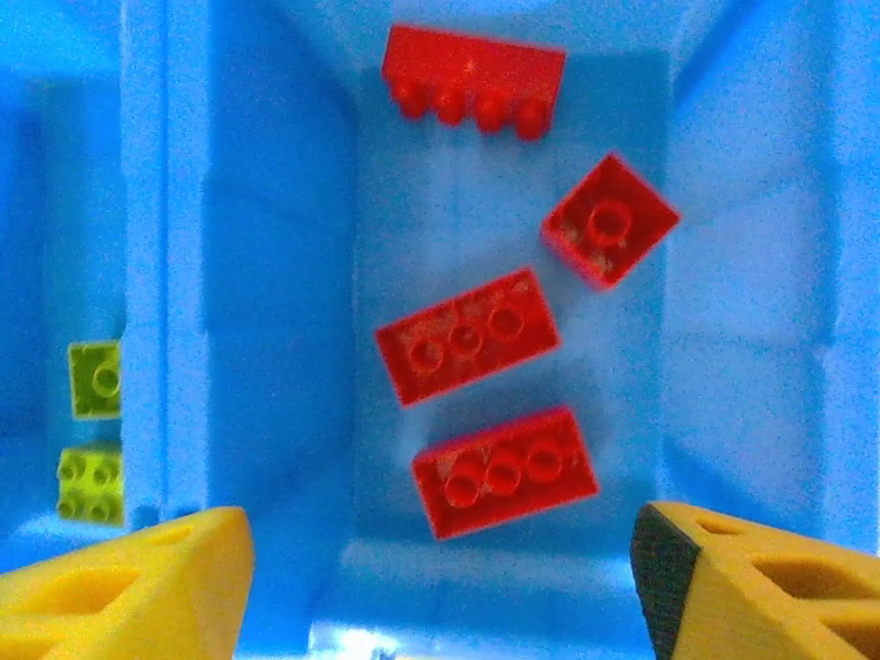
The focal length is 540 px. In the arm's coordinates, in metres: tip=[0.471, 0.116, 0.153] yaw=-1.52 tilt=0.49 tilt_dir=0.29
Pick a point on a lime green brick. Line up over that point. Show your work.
Lime green brick: pixel (96, 378)
Where the gripper would land: (479, 426)
Error right in the picture ≈ -0.159 m
Error up in the picture ≈ 0.019 m
Picture right, in the arm's axes = (cos(yaw), sin(yaw)) = (cos(-1.52), sin(-1.52)) = (0.051, -0.999)
Picture up, in the arm's axes = (-sin(yaw), cos(yaw)) = (0.999, 0.051)
Move = error right * picture right + error up * picture up = -0.159 * (0.051, -0.999) + 0.019 * (0.999, 0.051) = (0.011, 0.160) m
New position = tip + move = (0.471, 0.116) + (0.011, 0.160) = (0.482, 0.276) m
Length of the move = sqrt(0.011^2 + 0.160^2) = 0.160 m
Lined up before the move (within 0.02 m)? 0.160 >= 0.02, so no
